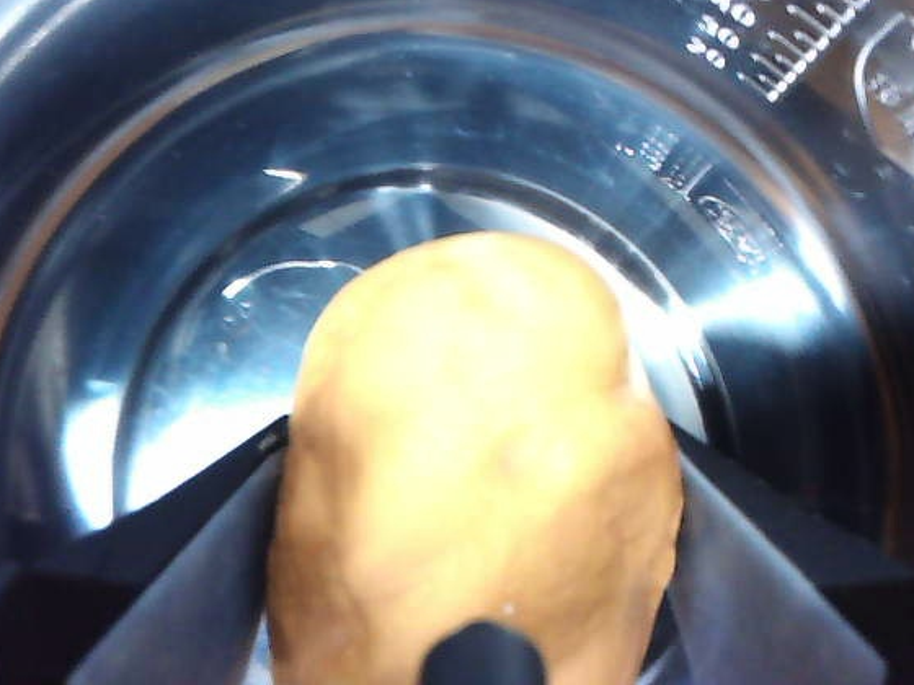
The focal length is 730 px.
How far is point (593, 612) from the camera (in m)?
0.09
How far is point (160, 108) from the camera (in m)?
0.13
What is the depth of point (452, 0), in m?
0.12
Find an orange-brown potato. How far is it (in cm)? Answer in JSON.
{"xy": [467, 392], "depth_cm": 9.0}
